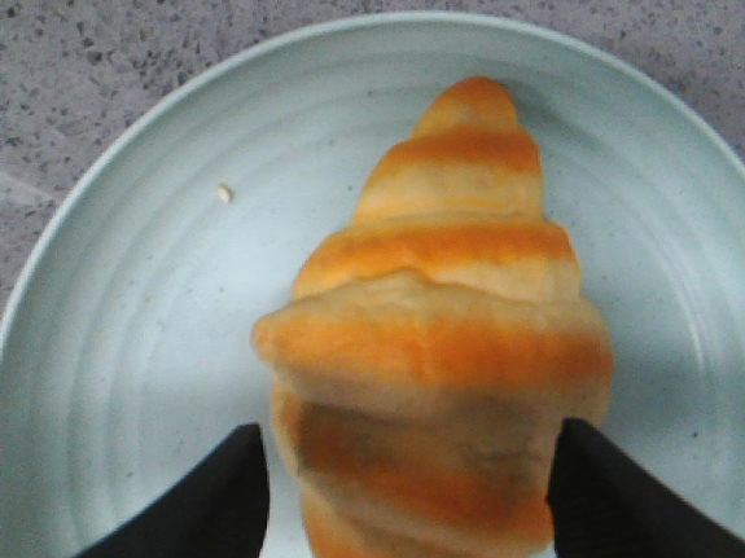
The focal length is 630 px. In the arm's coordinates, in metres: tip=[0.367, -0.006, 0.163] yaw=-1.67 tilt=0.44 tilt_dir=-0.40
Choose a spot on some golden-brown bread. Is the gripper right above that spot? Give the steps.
Golden-brown bread: pixel (435, 343)
Spot straight below the gripper: (415, 459)
Error right in the image ≈ 0.004 m
Error up in the image ≈ 0.023 m
Image right, in the arm's axes = (cos(yaw), sin(yaw)) = (cos(-1.67), sin(-1.67)) = (-0.099, -0.995)
Image up, in the arm's axes = (-sin(yaw), cos(yaw)) = (0.995, -0.099)
Move = error right × image right + error up × image up = 0.004 × (-0.099, -0.995) + 0.023 × (0.995, -0.099) = (0.022, -0.006) m
New position = tip + move = (0.367, -0.006) + (0.022, -0.006) = (0.389, -0.012) m
Distance to move = √(0.022² + (-0.006)²) = 0.023 m
Lined up (within 0.02 m)? 0.023 ≥ 0.02, so no
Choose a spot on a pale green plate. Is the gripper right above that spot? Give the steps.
Pale green plate: pixel (131, 369)
Spot straight below the gripper: (415, 459)
Error right in the image ≈ -0.065 m
Error up in the image ≈ 0.019 m
Image right, in the arm's axes = (cos(yaw), sin(yaw)) = (cos(-1.67), sin(-1.67)) = (-0.099, -0.995)
Image up, in the arm's axes = (-sin(yaw), cos(yaw)) = (0.995, -0.099)
Move = error right × image right + error up × image up = -0.065 × (-0.099, -0.995) + 0.019 × (0.995, -0.099) = (0.025, 0.063) m
New position = tip + move = (0.367, -0.006) + (0.025, 0.063) = (0.392, 0.057) m
Distance to move = √(0.025² + 0.063²) = 0.068 m
Lined up (within 0.02 m)? 0.068 ≥ 0.02, so no
